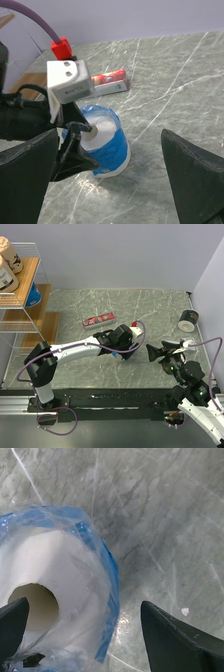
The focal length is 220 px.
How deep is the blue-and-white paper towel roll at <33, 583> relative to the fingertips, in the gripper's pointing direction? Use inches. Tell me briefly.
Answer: Looks like 0.3 inches.
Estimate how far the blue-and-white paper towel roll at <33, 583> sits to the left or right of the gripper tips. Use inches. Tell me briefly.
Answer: Roughly 1.3 inches to the left.
